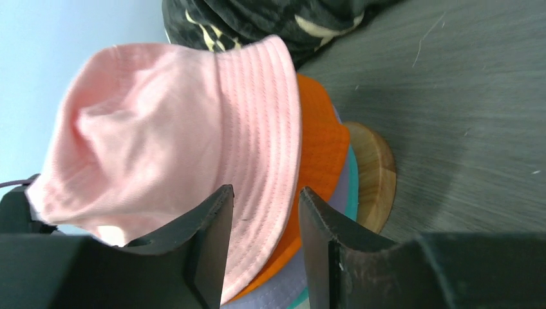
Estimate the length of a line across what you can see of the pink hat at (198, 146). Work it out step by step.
True size ≈ 15.6 cm
Endpoints: (70, 87), (294, 190)
Size in pixels = √((294 - 70)² + (190 - 87)²) = 247 px
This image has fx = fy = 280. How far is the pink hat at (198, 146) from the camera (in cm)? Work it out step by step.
Depth = focal length · true size / size in pixels = 280 · 15.6 / 247 = 17.7 cm
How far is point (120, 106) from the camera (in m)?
0.18
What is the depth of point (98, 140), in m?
0.16
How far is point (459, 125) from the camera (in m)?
0.22
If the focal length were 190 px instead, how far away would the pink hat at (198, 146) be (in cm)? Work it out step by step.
Depth = focal length · true size / size in pixels = 190 · 15.6 / 247 = 12.0 cm
